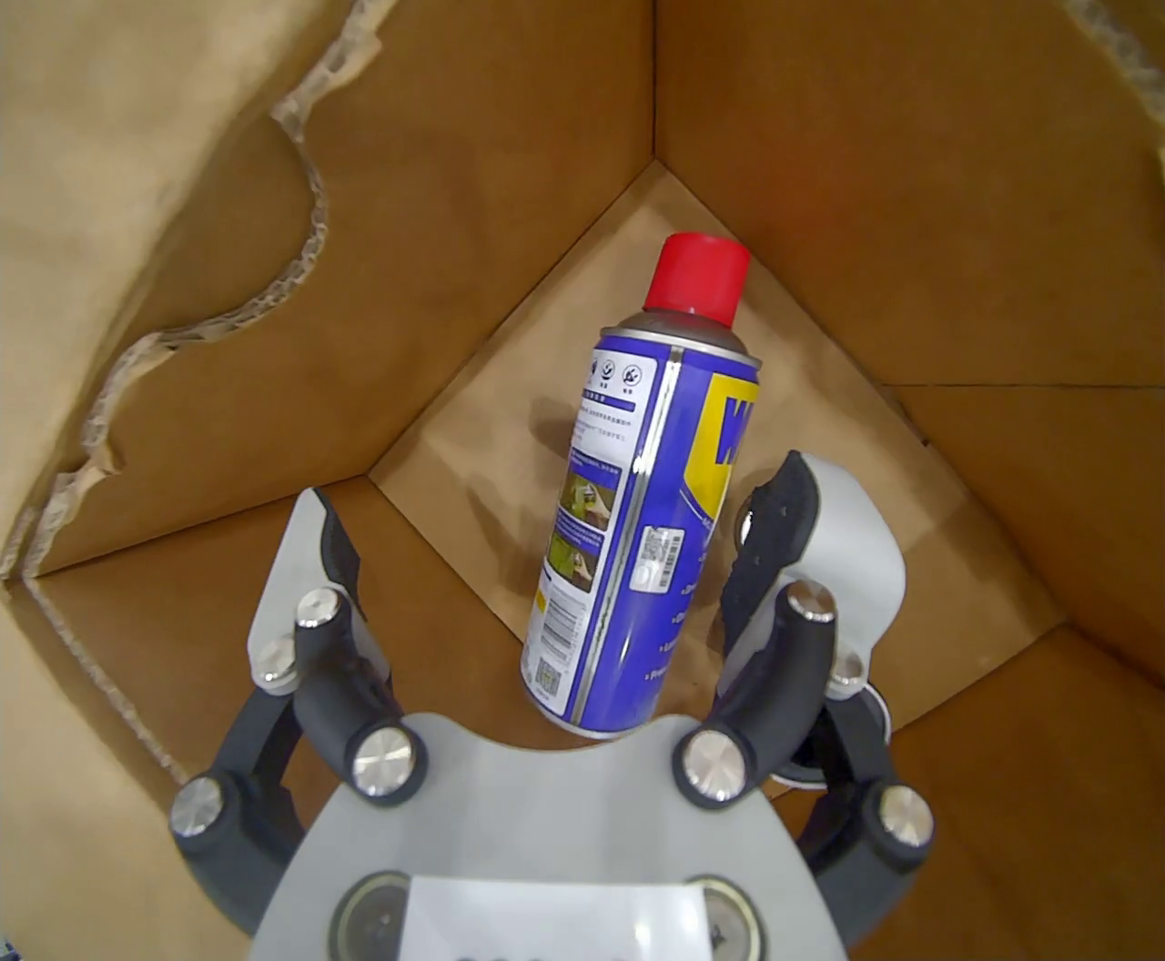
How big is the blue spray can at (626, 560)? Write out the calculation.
True span ≈ 19.3 cm
Edges: (581, 735), (710, 239)
Span in the image = √((710 − 581)² + (735 − 239)²) = 513 px
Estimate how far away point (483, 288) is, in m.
0.170
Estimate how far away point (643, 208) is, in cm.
19.1
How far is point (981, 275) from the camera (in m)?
0.093
